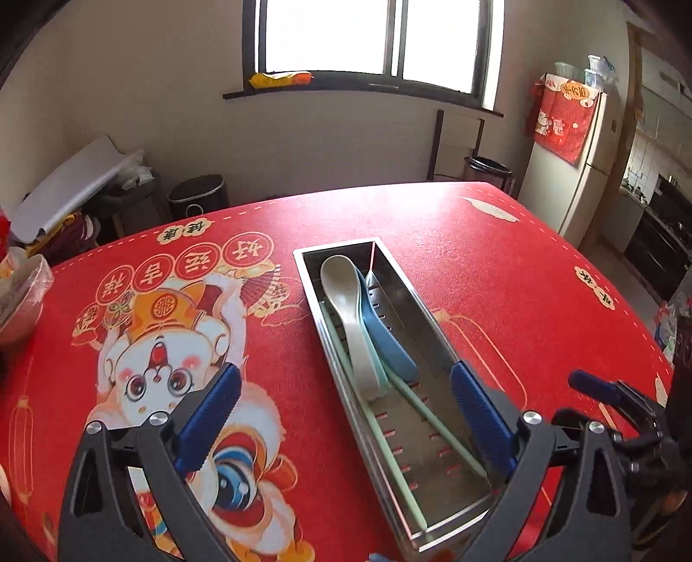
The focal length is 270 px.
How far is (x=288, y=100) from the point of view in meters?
0.880

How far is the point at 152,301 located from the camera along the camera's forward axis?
10.47 inches

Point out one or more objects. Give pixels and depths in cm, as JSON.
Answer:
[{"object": "long stainless-steel tray", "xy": [423, 312], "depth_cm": 22.1}, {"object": "pale grey-white plastic spoon", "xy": [353, 320], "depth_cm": 22.9}, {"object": "table", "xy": [186, 268], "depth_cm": 31.1}, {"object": "mint-green spoon", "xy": [382, 375], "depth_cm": 20.0}, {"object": "blue spoon", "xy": [387, 342], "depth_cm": 22.2}]

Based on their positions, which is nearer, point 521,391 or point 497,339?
point 521,391

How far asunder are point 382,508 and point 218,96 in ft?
3.957

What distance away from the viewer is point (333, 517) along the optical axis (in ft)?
0.434

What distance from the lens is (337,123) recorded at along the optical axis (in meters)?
1.023

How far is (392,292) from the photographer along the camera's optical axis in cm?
27.2

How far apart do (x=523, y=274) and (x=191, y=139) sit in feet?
3.832

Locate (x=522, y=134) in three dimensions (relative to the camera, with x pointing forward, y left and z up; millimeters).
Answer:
(1319, -1246, 1073)

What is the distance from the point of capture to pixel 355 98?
965 millimetres

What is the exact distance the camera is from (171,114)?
72.0 centimetres

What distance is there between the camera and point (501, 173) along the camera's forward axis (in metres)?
1.021

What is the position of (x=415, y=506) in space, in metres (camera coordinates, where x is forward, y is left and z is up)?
(0.134, -0.050, -0.153)

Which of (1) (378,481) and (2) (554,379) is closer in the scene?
(1) (378,481)

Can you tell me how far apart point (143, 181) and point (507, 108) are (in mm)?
1964

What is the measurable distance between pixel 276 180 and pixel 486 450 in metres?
1.210

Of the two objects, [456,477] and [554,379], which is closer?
[456,477]
